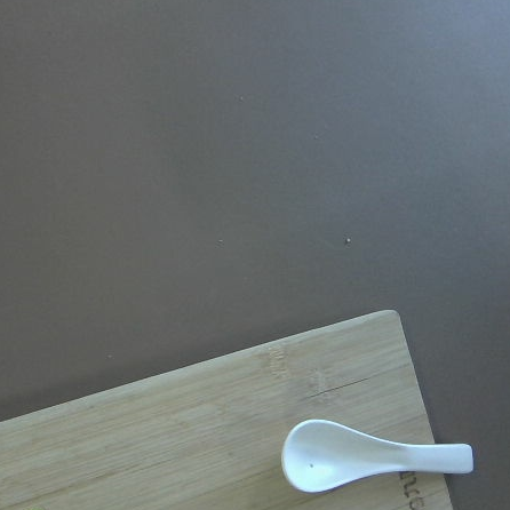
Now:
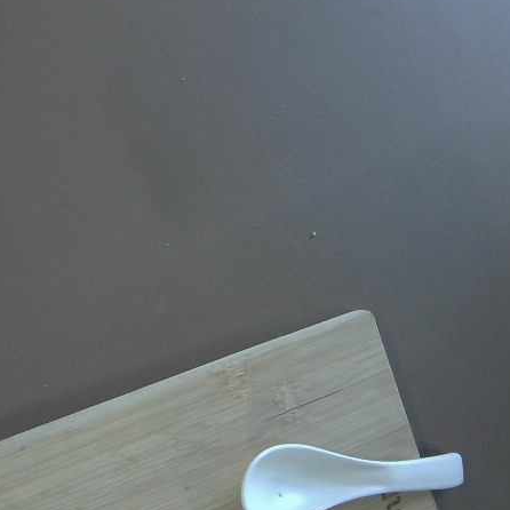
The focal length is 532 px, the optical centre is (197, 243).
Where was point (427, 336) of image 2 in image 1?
[444, 338]
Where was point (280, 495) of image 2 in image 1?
[312, 466]
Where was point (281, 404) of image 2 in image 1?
[315, 386]
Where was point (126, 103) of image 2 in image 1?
[191, 115]
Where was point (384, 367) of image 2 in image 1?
[406, 361]
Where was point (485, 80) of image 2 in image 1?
[505, 114]
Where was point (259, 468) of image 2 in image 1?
[295, 438]
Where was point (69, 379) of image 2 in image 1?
[131, 351]
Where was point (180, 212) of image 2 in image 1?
[232, 213]
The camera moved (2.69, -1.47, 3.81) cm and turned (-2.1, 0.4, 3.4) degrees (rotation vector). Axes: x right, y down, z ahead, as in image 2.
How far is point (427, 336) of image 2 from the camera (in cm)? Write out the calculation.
Same point in image 1: (444, 338)
Lens distortion: small
Corrected for the turn = (444, 338) rotated by (2.1, -0.4, -3.4) degrees = (443, 303)
Shift in y = 303 - 336 = -33 px
Pixels from centre = 303 - 243 = 60 px
Depth = (focal length × move down - pixels from centre × move ahead) / shift = (532 × (-1.47) - 60 × 3.81) / (-33) = (-782.04 - 228.6) / (-33) = -1010.64 / (-33) = 30.6 cm
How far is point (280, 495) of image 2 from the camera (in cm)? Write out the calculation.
Same point in image 1: (312, 466)
Lens distortion: small
Corrected for the turn = (312, 466) rotated by (2.1, -0.4, -3.4) degrees = (319, 436)
Shift in y = 436 - 495 = -59 px
Pixels from centre = 436 - 243 = 193 px
Depth = (focal length × move down - pixels from centre × move ahead) / shift = (532 × (-1.47) - 193 × 3.81) / (-59) = (-782.04 - 735.33) / (-59) = -1517.37 / (-59) = 25.7 cm
